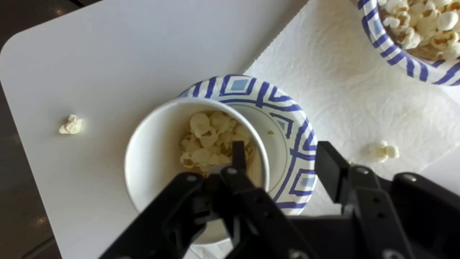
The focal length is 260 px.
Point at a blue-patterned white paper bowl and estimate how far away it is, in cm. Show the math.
Position in the image: (270, 110)
Opposite edges: (217, 76), (315, 185)
Span in pixels = sqrt((315 - 217)^2 + (185 - 76)^2) = 147 px
Physical span: about 12.6 cm
Distance from the camera = focal length * physical span / span in pixels = 260 * 12.6 / 147 = 22.3 cm
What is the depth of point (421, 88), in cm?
23.7
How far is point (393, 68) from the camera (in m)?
0.238
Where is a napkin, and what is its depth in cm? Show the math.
Position in the image: (368, 105)
Opposite edges: (285, 27), (434, 160)
Span in pixels = sqrt((434 - 285)^2 + (160 - 27)^2) = 200 px
Physical span: about 18.5 cm
Distance from the camera = focal length * physical span / span in pixels = 260 * 18.5 / 200 = 24.1 cm
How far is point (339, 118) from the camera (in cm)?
25.1
